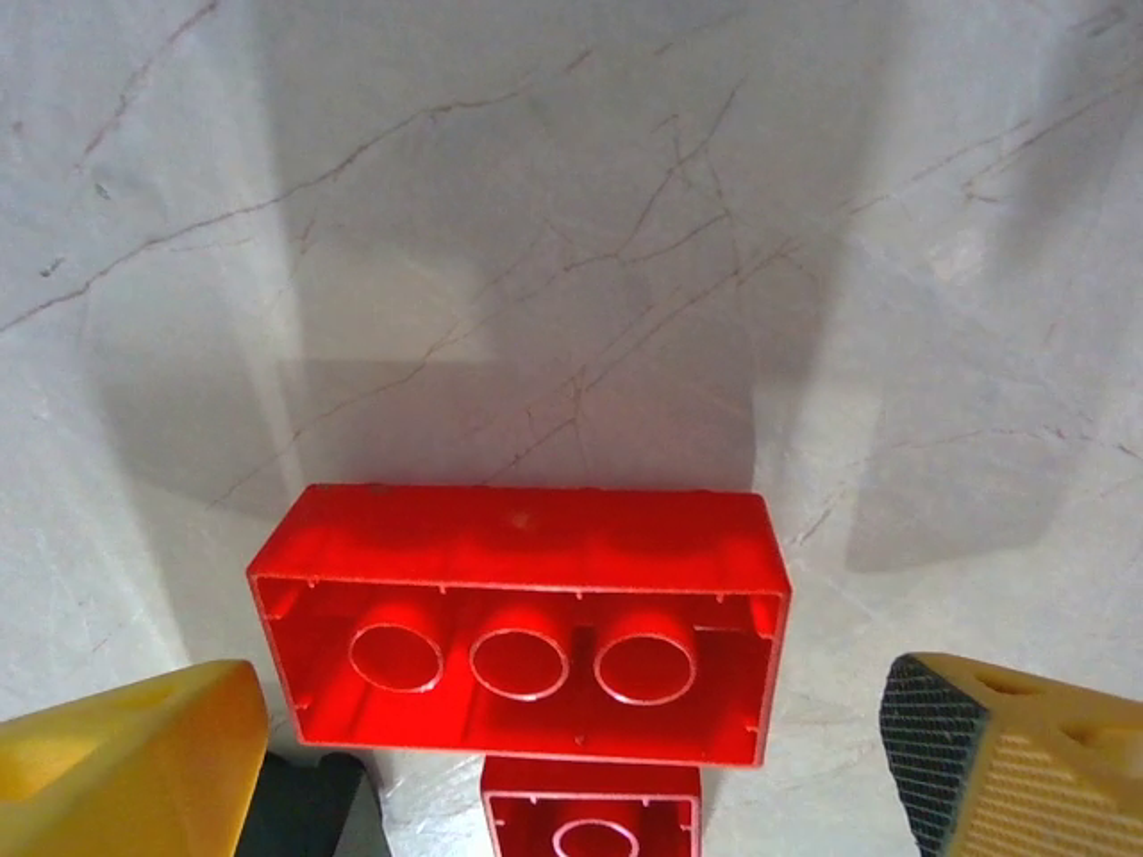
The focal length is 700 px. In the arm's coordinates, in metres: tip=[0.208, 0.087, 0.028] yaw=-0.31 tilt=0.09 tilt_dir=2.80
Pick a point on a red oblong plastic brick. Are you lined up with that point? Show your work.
Red oblong plastic brick: at (581, 624)
Where the gripper would land: (574, 692)
Gap right in the picture ≈ 0.001 m
Gap up in the picture ≈ 0.009 m
Picture right, in the arm's axes = (cos(yaw), sin(yaw)) = (cos(-0.31), sin(-0.31)) = (0.952, -0.305)
Picture up, in the arm's axes = (-sin(yaw), cos(yaw)) = (0.305, 0.952)
Move = gap right * picture right + gap up * picture up = 0.001 * (0.952, -0.305) + 0.009 * (0.305, 0.952) = (0.004, 0.008) m
Target = tip + move = (0.208, 0.087) + (0.004, 0.008) = (0.212, 0.095) m
Length of the move = sqrt(0.004^2 + 0.008^2) = 0.009 m
Lined up (within 0.02 m)? 0.009 < 0.02, so yes
